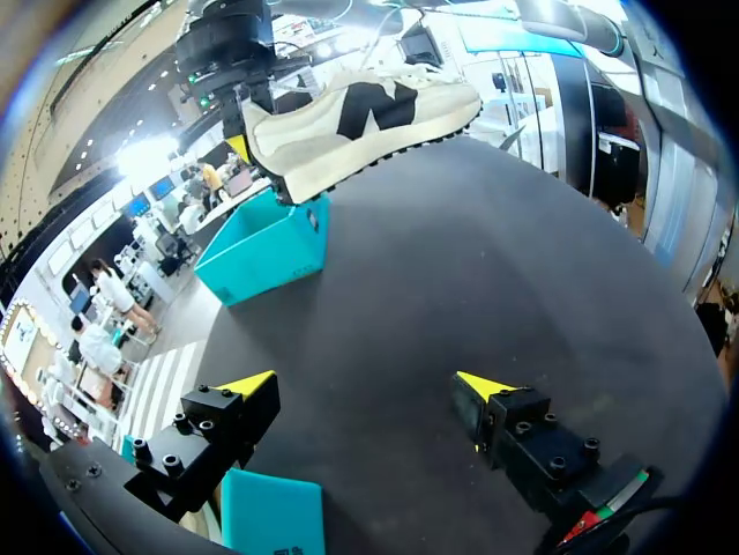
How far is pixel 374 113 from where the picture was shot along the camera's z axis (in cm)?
18.7

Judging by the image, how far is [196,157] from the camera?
4.665 meters

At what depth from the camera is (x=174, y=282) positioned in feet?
12.335

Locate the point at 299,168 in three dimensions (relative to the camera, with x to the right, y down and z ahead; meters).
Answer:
(-0.061, -0.104, 0.198)

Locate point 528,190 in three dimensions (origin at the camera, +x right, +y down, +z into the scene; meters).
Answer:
(0.386, -0.223, 0.462)

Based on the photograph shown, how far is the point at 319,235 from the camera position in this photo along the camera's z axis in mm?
561

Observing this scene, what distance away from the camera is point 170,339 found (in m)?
2.266

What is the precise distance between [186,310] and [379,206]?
3174mm

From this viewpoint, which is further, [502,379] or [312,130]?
[502,379]

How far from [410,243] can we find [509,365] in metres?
0.304

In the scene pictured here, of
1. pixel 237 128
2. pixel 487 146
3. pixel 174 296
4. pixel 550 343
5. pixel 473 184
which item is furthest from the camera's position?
pixel 174 296

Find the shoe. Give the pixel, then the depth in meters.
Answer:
[359, 116], 0.185 meters

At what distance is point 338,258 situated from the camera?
529 mm

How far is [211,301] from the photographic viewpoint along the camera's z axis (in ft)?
7.960

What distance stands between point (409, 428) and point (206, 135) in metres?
7.445

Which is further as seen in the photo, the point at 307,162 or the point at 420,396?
the point at 420,396

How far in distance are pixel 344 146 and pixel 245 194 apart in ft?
7.440

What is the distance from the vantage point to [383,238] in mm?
519
